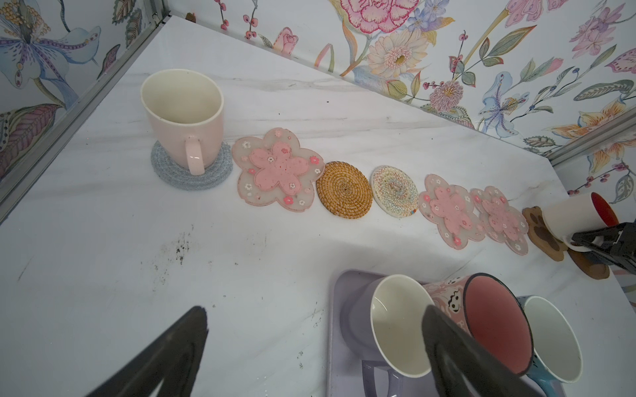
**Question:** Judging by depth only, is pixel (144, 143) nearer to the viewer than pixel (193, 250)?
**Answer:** no

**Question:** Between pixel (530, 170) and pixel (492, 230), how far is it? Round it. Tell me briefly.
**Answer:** The distance is about 34 cm.

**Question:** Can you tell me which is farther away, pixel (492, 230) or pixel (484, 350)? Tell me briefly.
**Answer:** Pixel (492, 230), it's more distant.

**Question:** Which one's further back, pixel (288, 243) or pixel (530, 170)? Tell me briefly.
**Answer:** That would be pixel (530, 170).

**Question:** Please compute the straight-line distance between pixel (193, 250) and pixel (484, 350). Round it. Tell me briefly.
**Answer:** That's roughly 29 cm.

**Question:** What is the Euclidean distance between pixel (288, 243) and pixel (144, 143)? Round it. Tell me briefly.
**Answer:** Roughly 25 cm in a straight line.

